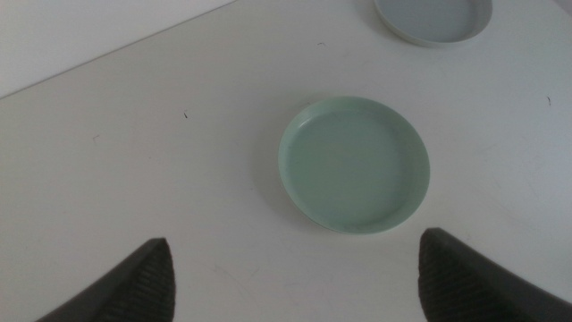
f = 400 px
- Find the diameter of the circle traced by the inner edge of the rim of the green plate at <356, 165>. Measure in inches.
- 7.0 inches
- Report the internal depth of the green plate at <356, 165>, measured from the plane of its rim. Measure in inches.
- 1.0 inches
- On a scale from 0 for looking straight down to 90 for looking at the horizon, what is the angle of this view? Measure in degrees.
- 28°
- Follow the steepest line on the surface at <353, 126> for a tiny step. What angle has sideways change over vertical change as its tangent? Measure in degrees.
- 75°
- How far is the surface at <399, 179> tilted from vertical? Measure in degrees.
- 70°
